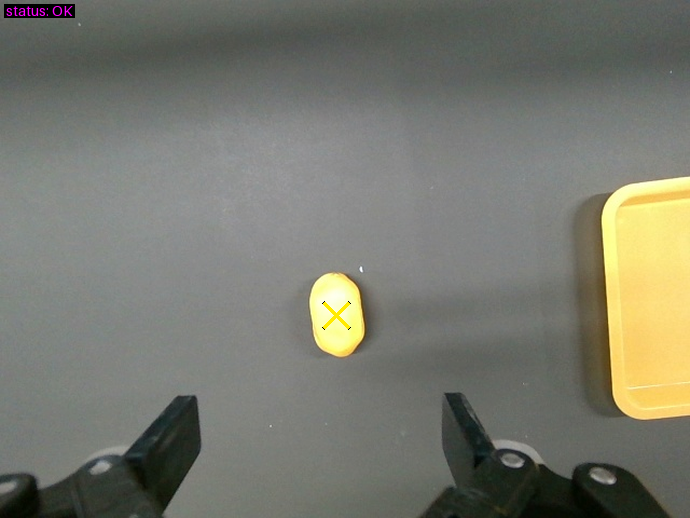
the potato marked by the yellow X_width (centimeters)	5.7
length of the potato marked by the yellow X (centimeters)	9.4
